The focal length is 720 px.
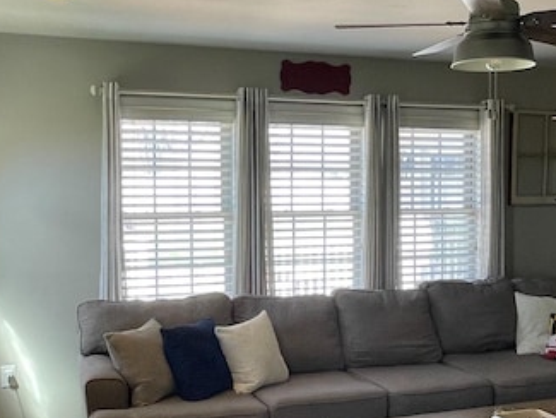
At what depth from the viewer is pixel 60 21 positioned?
12.7 feet

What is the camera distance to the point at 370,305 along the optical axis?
4.33 metres

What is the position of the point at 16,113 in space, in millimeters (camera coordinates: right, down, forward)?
(-1500, -544, 4185)

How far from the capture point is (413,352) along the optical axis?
14.0 ft

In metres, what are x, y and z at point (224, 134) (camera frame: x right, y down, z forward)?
(-0.33, -0.47, 4.55)

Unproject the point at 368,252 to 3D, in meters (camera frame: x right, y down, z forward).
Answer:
(0.61, 0.29, 4.78)

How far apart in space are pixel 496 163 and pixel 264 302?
2055 millimetres

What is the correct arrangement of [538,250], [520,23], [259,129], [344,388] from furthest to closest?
[538,250] > [259,129] > [344,388] > [520,23]

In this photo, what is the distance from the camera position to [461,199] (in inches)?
201

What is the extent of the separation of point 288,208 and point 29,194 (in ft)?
5.17

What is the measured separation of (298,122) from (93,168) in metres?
1.33

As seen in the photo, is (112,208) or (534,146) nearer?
(112,208)

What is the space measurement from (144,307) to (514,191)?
2.84m

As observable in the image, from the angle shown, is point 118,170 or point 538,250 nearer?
point 118,170

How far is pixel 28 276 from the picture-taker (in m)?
4.24

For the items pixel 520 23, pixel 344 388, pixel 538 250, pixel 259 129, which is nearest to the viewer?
pixel 520 23

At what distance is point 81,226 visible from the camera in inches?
170

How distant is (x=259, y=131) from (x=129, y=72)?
858 millimetres

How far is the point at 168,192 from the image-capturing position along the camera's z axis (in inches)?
175

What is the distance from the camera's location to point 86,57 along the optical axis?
4299 mm

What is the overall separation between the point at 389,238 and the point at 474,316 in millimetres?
760

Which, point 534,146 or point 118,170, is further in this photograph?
point 534,146

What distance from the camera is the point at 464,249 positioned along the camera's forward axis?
5.15 metres
